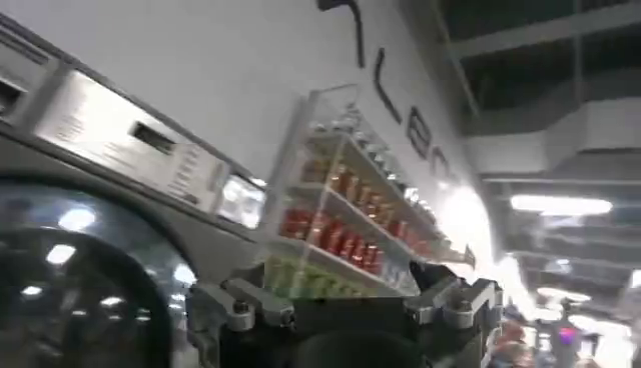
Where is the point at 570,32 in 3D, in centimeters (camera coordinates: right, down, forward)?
(239.1, -153.6, 318.6)

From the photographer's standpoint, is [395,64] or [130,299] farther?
[395,64]

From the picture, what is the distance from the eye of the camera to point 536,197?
566.0 cm

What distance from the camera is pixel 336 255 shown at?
1.928 meters

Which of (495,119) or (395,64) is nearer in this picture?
(395,64)

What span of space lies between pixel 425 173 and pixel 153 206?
11.542 feet

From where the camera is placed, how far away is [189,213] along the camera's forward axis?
56.4cm

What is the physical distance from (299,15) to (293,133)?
0.721 meters

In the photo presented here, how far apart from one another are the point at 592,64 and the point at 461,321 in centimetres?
506.1

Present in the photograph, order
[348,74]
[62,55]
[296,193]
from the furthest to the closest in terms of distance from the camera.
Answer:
[348,74] → [296,193] → [62,55]

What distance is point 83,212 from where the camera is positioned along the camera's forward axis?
474 mm

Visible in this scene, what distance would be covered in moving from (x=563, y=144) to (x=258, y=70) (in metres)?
4.409

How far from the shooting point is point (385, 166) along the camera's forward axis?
2.233 m

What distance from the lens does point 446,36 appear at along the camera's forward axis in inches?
128.85

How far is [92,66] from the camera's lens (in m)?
1.183

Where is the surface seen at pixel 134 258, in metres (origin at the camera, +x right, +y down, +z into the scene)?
(-0.306, 0.110, 0.532)

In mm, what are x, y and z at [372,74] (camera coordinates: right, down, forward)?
(393, -953, 2718)

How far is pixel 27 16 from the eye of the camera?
3.414 ft

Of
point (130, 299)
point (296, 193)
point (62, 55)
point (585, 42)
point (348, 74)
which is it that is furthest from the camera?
point (585, 42)

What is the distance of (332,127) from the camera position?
6.329 feet

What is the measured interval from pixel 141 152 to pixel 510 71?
502.7 cm

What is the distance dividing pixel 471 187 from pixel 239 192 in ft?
17.324
